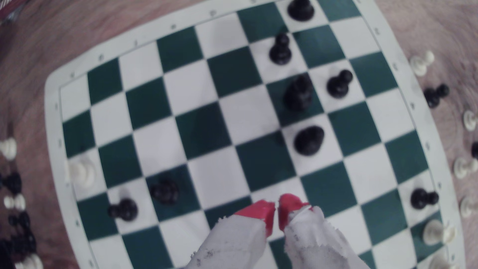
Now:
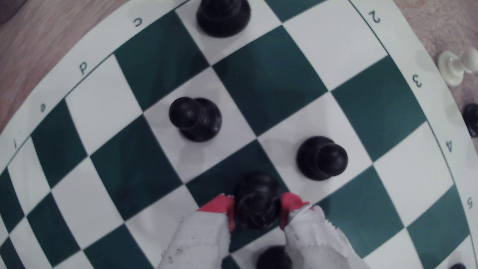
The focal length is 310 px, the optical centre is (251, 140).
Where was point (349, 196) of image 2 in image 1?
[350, 113]
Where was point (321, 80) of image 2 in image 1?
[343, 53]
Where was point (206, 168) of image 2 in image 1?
[277, 79]
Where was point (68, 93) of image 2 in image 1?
[195, 24]
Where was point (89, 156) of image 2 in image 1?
[203, 60]
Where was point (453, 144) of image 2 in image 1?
[415, 105]
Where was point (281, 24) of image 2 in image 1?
[328, 24]
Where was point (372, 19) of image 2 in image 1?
[375, 32]
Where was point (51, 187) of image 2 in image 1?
[162, 73]
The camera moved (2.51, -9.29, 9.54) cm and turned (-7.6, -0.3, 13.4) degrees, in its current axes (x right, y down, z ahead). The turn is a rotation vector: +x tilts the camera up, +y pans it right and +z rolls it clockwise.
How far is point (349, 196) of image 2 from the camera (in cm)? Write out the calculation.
Match in image 1: (350, 113)
Lens distortion: too large to triangulate
Depth ~ 12.6 cm
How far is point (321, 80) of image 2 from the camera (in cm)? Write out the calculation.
Match in image 1: (343, 53)
Lens distortion: too large to triangulate
Depth ~ 12.8 cm
